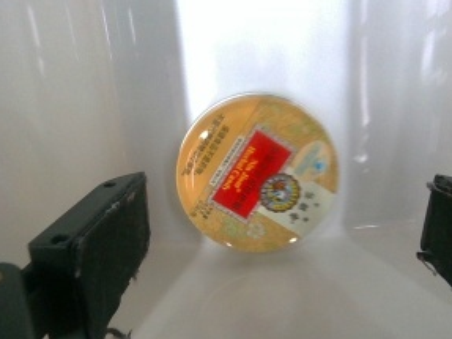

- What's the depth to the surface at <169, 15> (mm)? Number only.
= 152
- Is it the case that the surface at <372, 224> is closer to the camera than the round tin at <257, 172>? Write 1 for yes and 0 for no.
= 0
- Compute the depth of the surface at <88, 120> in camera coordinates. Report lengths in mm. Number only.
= 169
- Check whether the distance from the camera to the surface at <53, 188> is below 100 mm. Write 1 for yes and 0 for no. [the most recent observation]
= 0
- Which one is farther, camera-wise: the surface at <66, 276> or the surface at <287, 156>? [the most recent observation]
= surface at <287, 156>
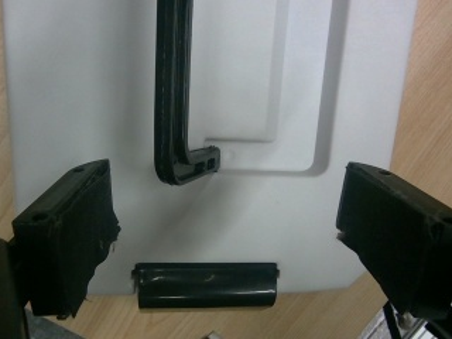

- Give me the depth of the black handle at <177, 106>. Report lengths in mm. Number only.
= 93
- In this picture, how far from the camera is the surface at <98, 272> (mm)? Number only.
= 138
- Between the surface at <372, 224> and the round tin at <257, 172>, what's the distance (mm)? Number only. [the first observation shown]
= 82
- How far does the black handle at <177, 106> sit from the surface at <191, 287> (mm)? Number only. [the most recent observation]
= 90
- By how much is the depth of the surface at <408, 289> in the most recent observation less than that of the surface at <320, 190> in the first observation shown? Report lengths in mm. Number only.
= 66
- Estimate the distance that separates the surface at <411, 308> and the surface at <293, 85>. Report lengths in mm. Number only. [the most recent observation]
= 99
